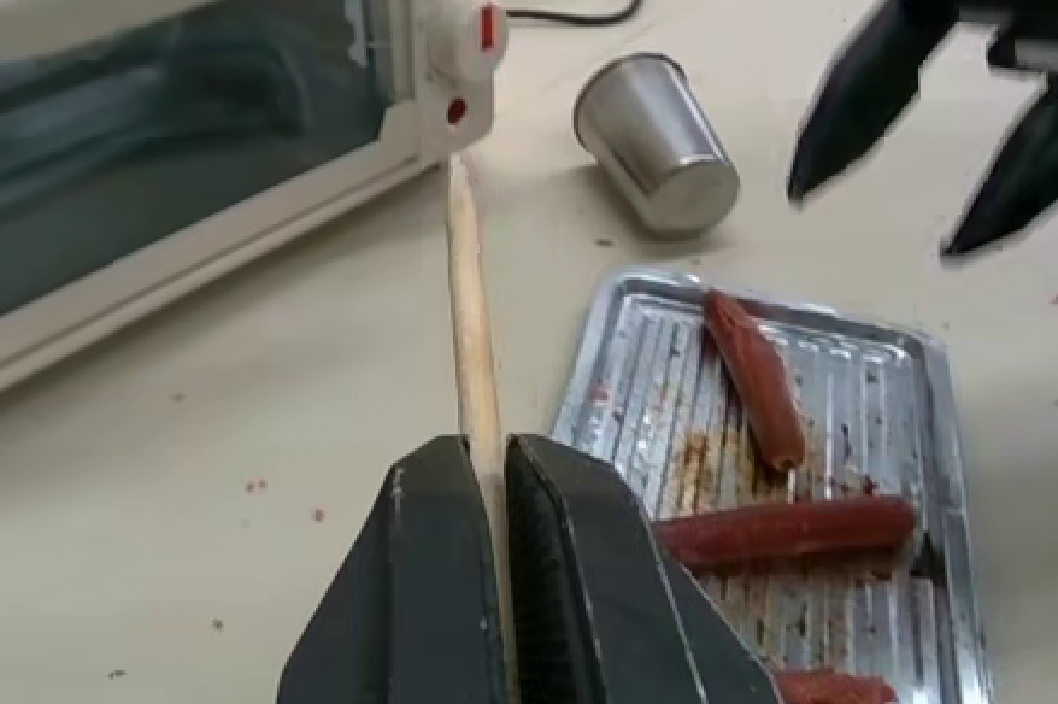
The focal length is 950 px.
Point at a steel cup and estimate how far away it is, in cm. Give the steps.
Location: (663, 150)
Opposite edges: (605, 175), (706, 120)
Apparent size = √((706 − 605)² + (175 − 120)²) = 115 px
Physical size ≈ 5.3 cm
Distance from the camera = focal length × physical size ÷ apparent size = 950 × 5.3 ÷ 115 = 43.8 cm
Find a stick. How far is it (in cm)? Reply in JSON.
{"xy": [471, 300], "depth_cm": 13.7}
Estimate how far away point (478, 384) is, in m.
0.115
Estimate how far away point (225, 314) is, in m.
0.417
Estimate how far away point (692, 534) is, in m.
0.293
